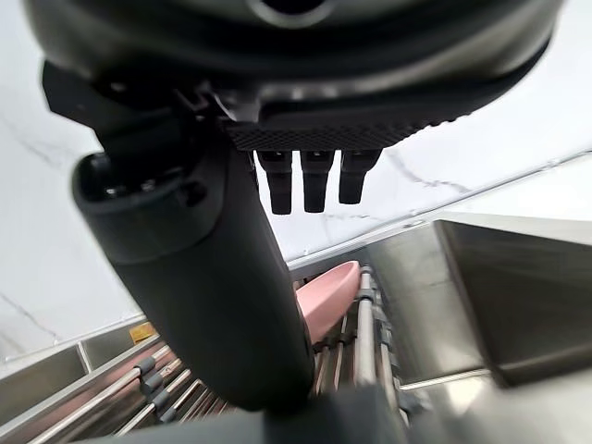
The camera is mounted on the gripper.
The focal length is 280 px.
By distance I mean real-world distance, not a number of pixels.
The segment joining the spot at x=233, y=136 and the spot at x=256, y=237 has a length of 24 millimetres.
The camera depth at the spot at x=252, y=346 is 67 millimetres.
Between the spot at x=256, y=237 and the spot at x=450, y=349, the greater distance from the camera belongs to the spot at x=450, y=349.
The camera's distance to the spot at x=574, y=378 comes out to 172 millimetres.
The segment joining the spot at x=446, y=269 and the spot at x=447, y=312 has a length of 52 millimetres.
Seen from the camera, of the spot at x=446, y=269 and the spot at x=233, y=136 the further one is the spot at x=446, y=269.
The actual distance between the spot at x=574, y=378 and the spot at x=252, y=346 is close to 226 millimetres.
